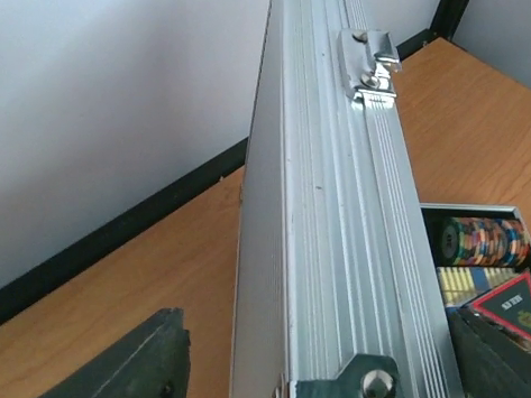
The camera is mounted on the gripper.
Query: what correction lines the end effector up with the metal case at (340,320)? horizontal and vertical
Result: 0.005 metres to the right, then 0.015 metres up
